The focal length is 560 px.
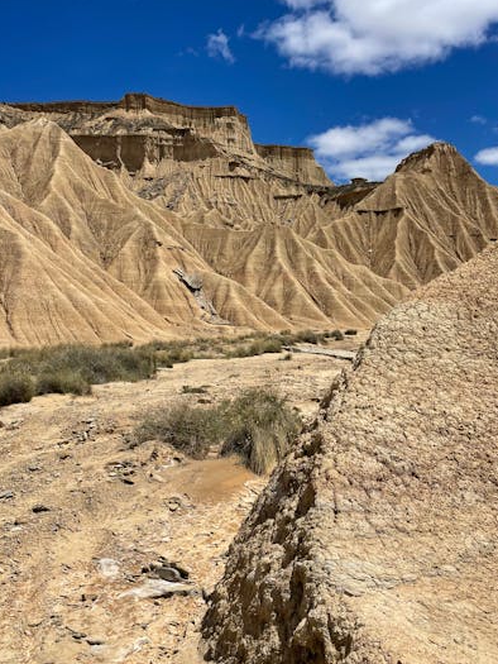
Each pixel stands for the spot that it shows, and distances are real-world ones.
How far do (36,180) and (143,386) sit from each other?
44734 mm

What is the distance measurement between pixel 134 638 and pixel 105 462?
4.20 meters

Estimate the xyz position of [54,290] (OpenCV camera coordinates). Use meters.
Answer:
(-12.97, -2.80, 36.68)

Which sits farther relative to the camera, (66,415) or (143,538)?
(66,415)

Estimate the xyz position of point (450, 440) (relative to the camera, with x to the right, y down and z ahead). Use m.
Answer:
(1.24, 0.67, 3.51)

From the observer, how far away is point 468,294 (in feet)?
14.5

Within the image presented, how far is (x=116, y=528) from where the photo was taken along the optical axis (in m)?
6.23

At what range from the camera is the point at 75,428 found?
10.6 m

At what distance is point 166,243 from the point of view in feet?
181

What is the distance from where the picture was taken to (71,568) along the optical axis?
5432 millimetres

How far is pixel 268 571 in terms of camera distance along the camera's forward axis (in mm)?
3365

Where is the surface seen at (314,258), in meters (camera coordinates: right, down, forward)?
(7.87, -8.95, 67.97)

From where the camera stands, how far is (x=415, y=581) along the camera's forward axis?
2849 millimetres

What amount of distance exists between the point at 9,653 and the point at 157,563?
4.91ft

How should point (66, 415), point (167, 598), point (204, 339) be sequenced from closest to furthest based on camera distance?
point (167, 598), point (66, 415), point (204, 339)

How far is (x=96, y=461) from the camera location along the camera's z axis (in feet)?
27.6

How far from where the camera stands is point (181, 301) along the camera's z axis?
49.9 metres

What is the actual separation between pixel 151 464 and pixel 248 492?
1822mm

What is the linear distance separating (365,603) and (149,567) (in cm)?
319

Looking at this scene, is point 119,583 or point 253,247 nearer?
point 119,583

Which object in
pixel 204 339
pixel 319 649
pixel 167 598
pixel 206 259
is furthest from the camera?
pixel 206 259

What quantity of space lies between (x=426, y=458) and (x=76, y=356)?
17.7 metres

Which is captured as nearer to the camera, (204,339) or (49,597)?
(49,597)
